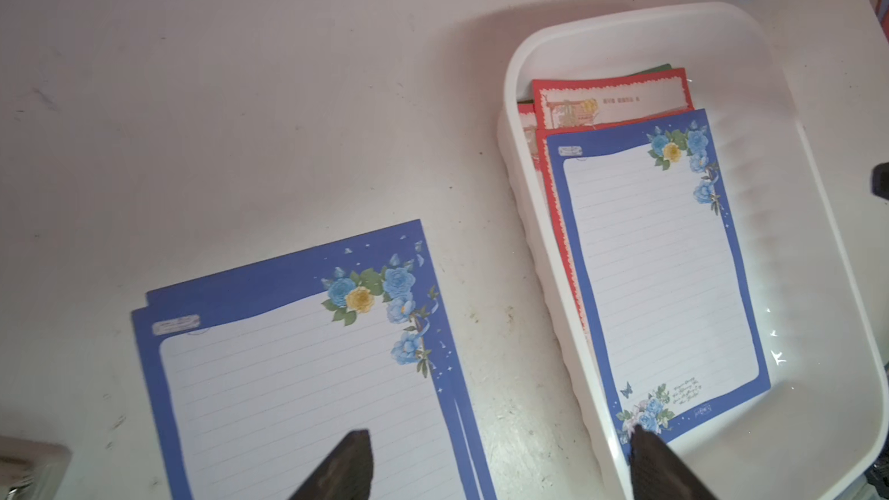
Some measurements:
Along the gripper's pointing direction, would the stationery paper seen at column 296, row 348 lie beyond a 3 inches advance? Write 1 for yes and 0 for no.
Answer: 1
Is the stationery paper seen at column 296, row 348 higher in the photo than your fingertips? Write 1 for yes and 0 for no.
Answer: 1.
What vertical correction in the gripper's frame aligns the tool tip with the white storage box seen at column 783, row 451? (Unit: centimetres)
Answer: It's 19 centimetres down.
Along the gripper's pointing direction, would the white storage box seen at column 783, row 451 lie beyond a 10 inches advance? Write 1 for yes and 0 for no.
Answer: 0
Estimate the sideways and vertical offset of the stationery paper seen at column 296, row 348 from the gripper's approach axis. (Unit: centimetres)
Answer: The gripper should go 13 centimetres left and 8 centimetres down.
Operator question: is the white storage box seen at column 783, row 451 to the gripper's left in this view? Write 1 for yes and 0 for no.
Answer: 0
